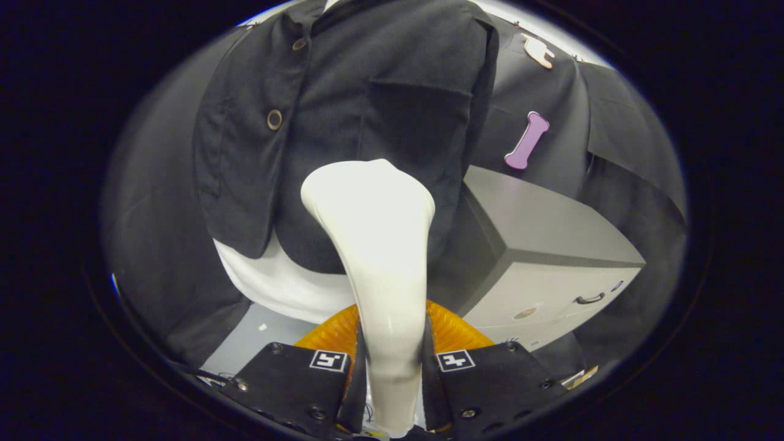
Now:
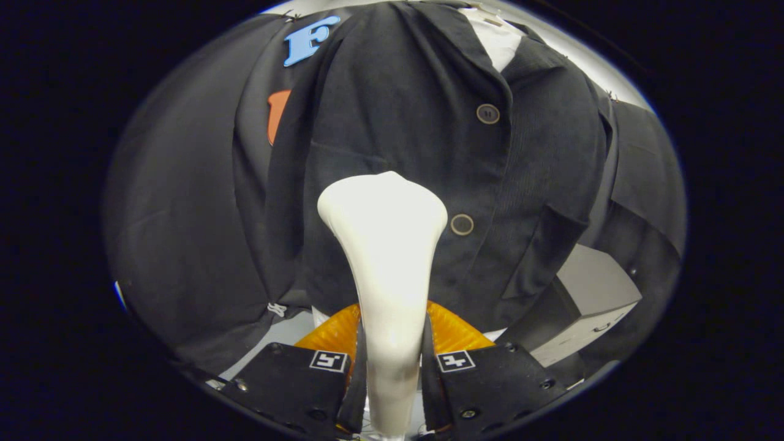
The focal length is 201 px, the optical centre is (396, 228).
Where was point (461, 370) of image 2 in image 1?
on the gripper
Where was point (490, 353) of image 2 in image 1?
on the gripper
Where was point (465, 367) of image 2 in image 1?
on the gripper
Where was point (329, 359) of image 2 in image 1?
on the gripper
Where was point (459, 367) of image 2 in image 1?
on the gripper
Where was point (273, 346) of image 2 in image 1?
on the gripper
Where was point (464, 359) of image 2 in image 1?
on the gripper
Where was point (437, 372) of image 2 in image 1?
on the gripper
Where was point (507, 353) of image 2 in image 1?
on the gripper
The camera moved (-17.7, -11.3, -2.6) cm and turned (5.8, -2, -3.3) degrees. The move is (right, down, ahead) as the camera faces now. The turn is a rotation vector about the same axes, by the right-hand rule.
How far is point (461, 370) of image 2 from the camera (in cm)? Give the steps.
Same point in image 1: it moves with the camera, so can't triangulate
Depth ≈ 5.4 cm
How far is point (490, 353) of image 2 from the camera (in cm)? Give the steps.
Same point in image 1: it moves with the camera, so can't triangulate
Depth ≈ 6.1 cm
